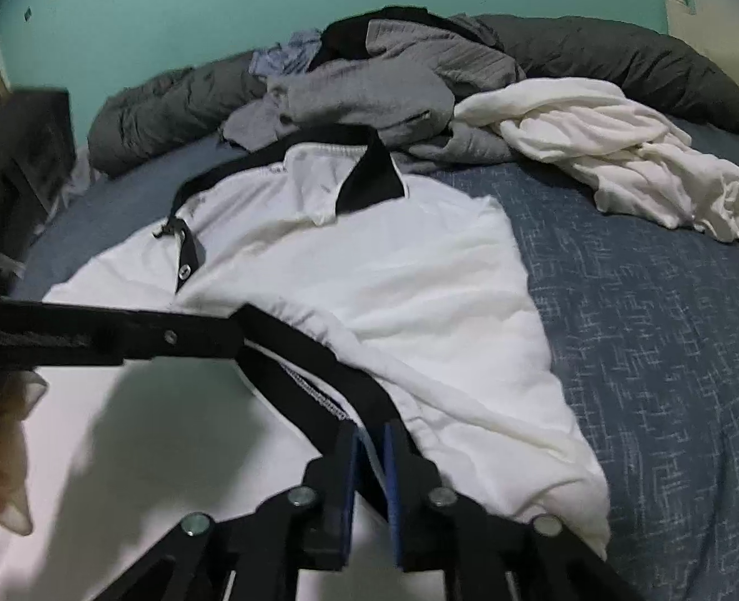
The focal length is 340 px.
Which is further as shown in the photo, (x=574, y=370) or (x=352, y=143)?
(x=352, y=143)

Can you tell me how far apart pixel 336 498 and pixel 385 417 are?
53 millimetres

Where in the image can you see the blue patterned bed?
(676, 352)

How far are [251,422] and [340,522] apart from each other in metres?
0.096

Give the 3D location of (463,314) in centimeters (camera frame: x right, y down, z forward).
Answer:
(4.5, 0.6, 16.0)

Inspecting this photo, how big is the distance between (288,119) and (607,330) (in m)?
0.400

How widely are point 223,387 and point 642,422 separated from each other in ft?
0.707

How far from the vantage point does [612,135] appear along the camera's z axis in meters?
0.207

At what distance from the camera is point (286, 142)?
1.017ft

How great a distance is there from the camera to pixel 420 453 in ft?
0.398

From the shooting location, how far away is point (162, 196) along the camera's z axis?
44.7cm

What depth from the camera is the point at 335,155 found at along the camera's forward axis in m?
0.289

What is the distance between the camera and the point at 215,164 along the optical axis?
0.482 meters

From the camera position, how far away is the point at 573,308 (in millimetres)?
167

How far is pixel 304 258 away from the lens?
22.0cm

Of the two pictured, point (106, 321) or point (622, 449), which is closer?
point (106, 321)

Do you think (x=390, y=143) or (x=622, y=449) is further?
(x=390, y=143)

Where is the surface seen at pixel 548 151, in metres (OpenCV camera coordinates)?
(0.151, -0.133, 0.245)
